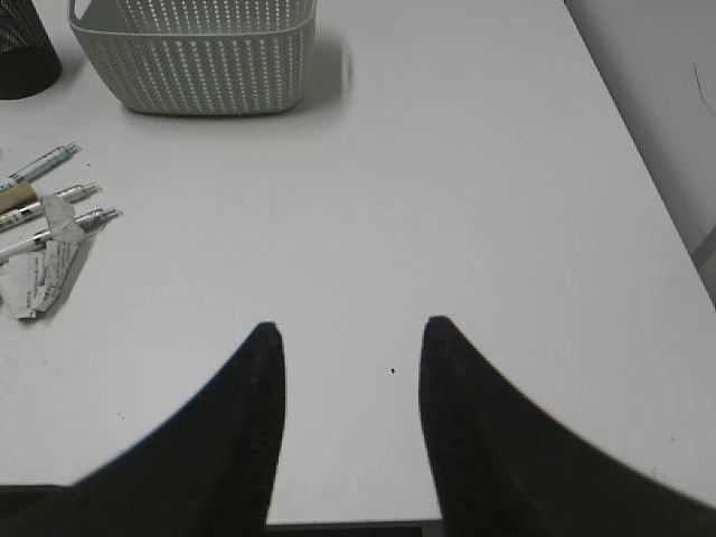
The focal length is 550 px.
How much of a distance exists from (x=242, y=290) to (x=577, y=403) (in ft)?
0.780

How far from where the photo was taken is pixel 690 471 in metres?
0.325

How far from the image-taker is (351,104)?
0.528 meters

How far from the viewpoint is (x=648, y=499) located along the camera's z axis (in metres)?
0.061

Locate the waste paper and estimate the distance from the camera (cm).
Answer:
[44, 269], 40.2 cm

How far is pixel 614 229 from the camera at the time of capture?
43.1 cm

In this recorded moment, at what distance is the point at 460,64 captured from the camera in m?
0.565

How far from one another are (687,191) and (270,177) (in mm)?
351

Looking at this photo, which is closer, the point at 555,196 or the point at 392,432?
the point at 392,432

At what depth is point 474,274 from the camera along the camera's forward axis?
40.5 centimetres

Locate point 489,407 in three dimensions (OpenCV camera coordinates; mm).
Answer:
(19, 24, 83)

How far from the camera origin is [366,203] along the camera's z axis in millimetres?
449

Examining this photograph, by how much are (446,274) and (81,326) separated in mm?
259

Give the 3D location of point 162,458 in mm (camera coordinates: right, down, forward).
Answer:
(-25, 27, 70)

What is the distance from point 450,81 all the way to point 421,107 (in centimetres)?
5.2

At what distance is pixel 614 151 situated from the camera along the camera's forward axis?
0.484m

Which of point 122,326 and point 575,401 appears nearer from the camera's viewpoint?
point 575,401

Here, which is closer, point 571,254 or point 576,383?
point 576,383
